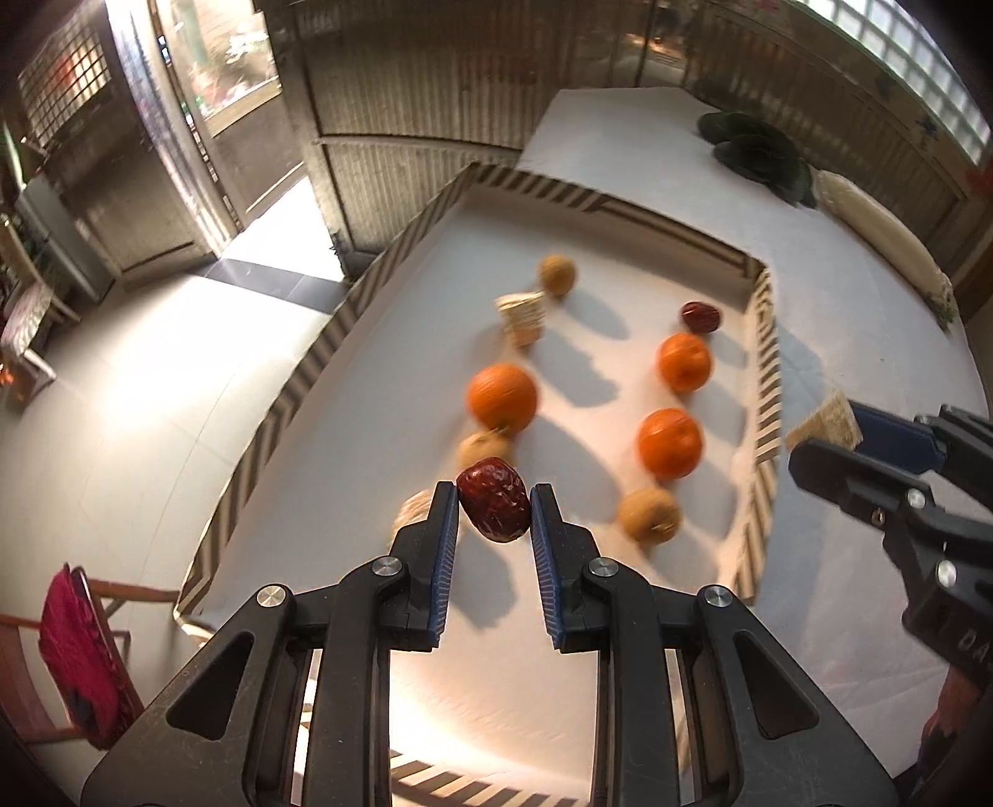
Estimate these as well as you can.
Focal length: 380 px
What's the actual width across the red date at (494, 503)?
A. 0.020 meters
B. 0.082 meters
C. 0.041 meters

A

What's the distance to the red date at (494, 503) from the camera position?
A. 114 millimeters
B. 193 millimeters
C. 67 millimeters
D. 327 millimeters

A

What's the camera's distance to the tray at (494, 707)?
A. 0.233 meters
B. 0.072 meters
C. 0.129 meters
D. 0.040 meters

C

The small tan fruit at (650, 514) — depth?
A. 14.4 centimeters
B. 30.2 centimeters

A

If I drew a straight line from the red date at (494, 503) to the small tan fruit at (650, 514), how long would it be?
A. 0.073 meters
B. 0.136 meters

A

